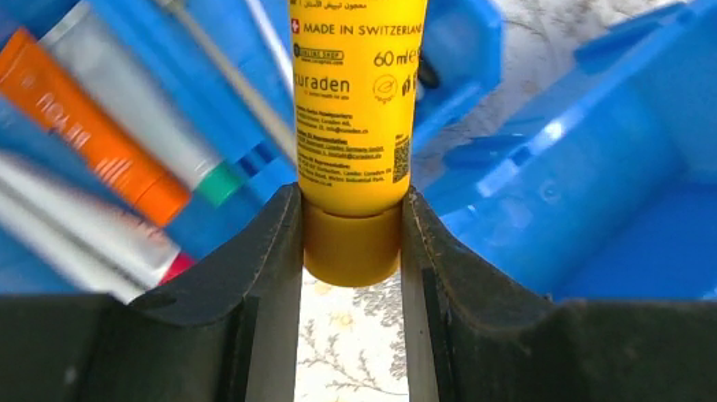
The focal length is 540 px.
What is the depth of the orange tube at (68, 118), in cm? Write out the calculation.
True size ≈ 14.9 cm
Edges: (1, 51), (171, 219)
Size in pixels = √((171 − 1)² + (219 − 51)²) = 239 px
Distance = focal length × true size ÷ size in pixels = 540 × 14.9 ÷ 239 = 33.7 cm
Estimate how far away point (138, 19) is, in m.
0.26
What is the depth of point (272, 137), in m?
0.37
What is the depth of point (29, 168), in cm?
31.8
